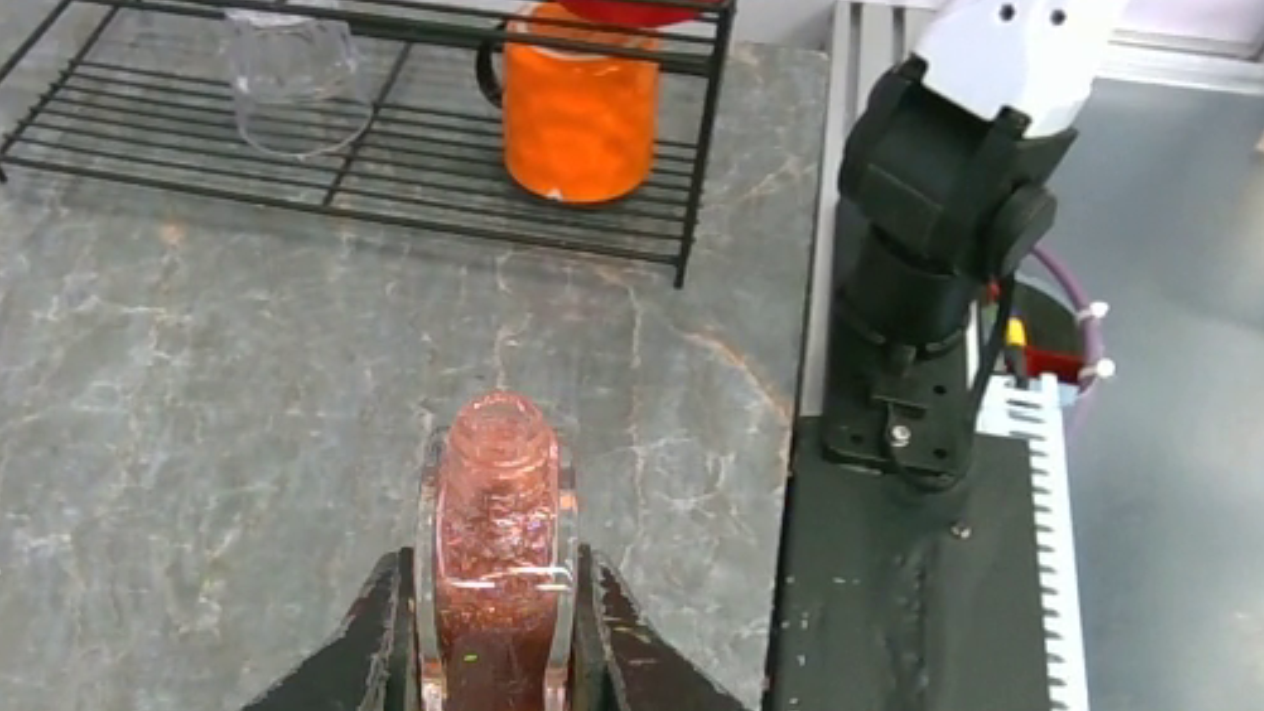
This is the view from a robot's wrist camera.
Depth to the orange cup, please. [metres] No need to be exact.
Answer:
0.53 m
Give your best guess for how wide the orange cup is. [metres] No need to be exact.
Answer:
0.09 m
